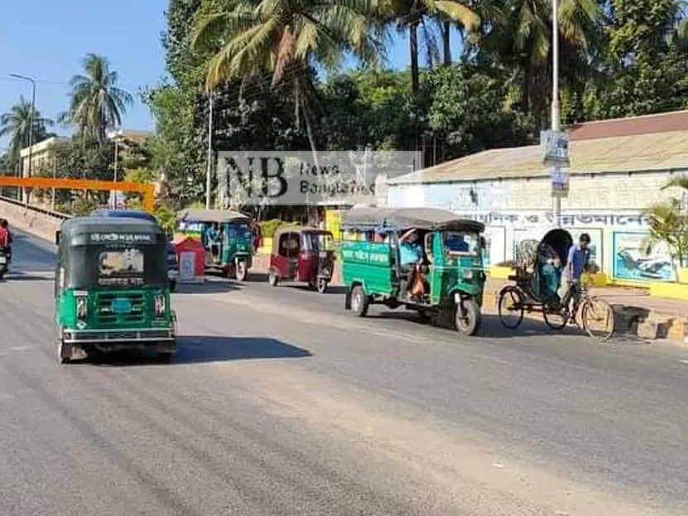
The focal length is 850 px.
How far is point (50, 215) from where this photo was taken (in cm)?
5507

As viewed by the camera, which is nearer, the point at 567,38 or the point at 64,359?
the point at 64,359

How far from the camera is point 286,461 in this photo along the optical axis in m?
6.69

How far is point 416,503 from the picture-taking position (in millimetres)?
5846

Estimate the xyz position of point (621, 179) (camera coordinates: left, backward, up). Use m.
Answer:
(-7.79, -25.15, 2.25)

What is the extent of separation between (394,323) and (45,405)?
383 inches

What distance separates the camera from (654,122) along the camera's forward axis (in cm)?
3169

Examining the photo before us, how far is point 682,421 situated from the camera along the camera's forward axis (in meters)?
9.01

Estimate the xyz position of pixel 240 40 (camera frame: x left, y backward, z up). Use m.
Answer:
(4.40, -35.79, 9.23)

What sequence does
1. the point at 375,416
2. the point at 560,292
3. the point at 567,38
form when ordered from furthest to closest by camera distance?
1. the point at 567,38
2. the point at 560,292
3. the point at 375,416

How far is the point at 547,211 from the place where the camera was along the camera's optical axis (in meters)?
27.5

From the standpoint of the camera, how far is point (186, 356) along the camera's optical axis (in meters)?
11.9

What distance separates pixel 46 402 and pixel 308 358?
168 inches

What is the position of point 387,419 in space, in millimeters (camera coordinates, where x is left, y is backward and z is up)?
(-404, -8321, -1536)

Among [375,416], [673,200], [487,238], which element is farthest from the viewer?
[487,238]

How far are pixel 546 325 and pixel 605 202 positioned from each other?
28.7 feet

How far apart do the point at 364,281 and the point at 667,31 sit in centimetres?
3499

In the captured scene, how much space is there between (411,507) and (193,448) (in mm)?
2056

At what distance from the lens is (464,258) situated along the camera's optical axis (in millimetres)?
16755

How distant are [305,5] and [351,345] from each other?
26.2 metres

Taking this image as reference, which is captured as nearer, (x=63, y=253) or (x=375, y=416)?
(x=375, y=416)

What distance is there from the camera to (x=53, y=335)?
44.8 feet

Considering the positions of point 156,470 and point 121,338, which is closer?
point 156,470
